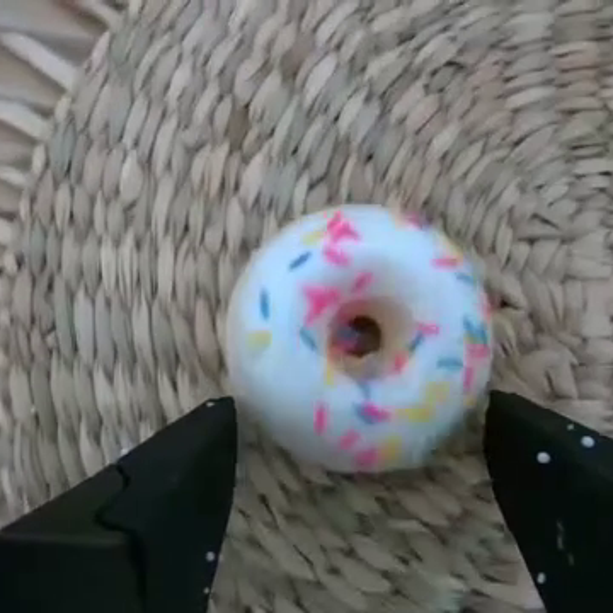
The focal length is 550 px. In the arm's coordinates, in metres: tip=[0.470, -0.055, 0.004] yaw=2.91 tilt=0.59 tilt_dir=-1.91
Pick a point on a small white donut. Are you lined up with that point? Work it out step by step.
Small white donut: at (358, 358)
Where the gripper would land: (354, 408)
Offset right in the picture ≈ -0.002 m
Offset up in the picture ≈ 0.007 m
Picture right, in the arm's axes = (cos(yaw), sin(yaw)) = (cos(2.91), sin(2.91)) = (-0.973, 0.230)
Picture up, in the arm's axes = (-sin(yaw), cos(yaw)) = (-0.230, -0.973)
Move = offset right × picture right + offset up × picture up = -0.002 × (-0.973, 0.230) + 0.007 × (-0.230, -0.973) = (0.000, -0.007) m
Goal = tip + move = (0.470, -0.055) + (0.000, -0.007) = (0.470, -0.062) m
Distance to move = √(0.000² + (-0.007)²) = 0.007 m
Lined up (within 0.02 m)? 0.007 < 0.02, so yes
